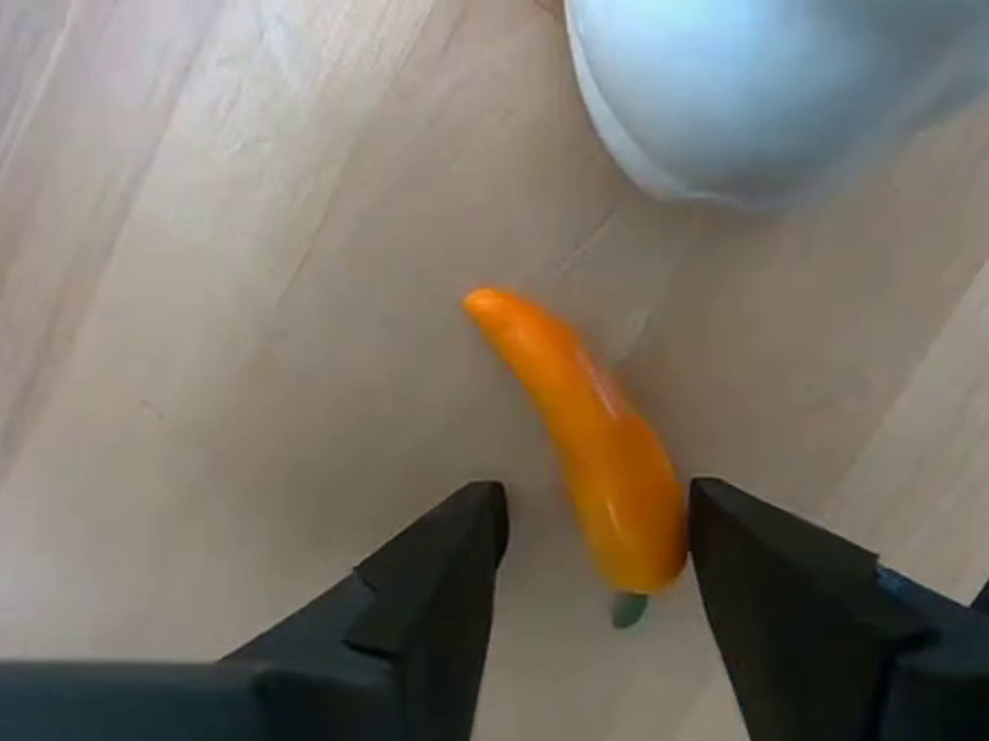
1. The gripper should point straight at the slim orange pepper seen at 578,440. How far must it move in each in-plane direction (m)?
0.002m to the left / 0.016m up.
2. What distance is the slim orange pepper seen at 578,440 from the camera at (m)?
About 0.097m.
